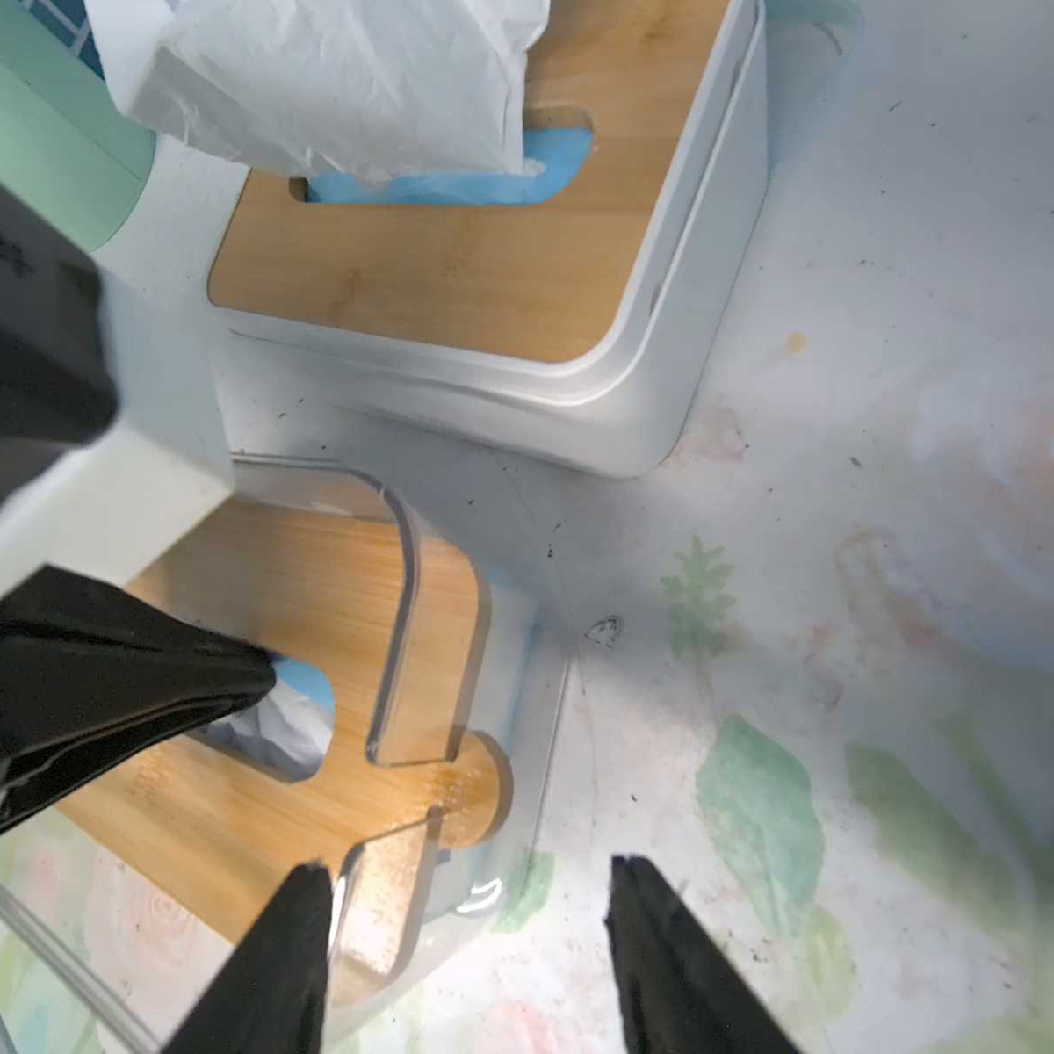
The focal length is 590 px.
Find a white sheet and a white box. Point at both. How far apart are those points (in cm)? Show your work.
White sheet: at (333, 82), depth ~ 15.7 cm
White box: at (653, 383), depth ~ 16.8 cm
Gap across the image ~ 11.4 cm
Depth gap = 16.8 - 15.7 = 1.1 cm
Distance = sqrt(gap across the image**2 + depth gap**2) = sqrt(11.4**2 + 1.1**2) = 11.5 cm
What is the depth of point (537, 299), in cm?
15.8
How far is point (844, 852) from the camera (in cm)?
15.9
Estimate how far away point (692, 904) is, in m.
0.172
